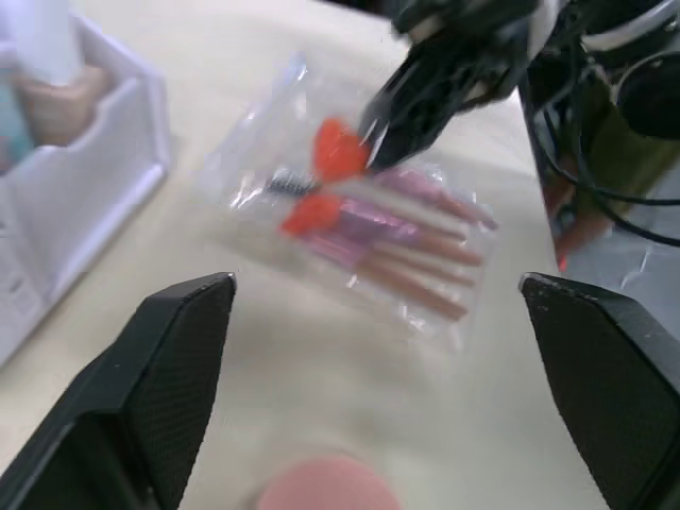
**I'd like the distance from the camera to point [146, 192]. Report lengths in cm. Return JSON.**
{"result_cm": 24.4}

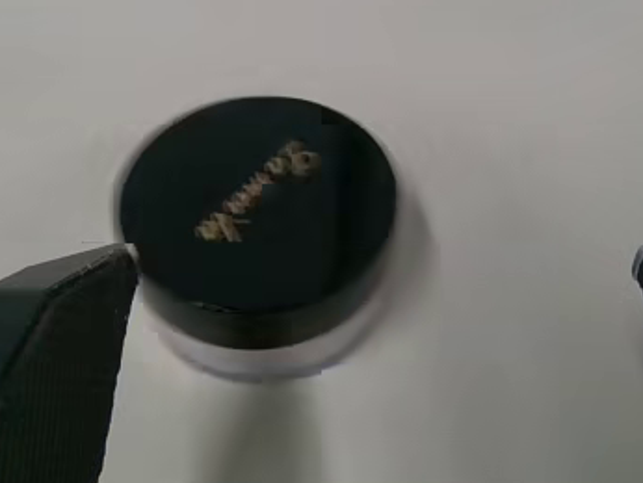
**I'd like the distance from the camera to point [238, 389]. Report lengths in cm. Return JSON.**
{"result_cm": 13.8}

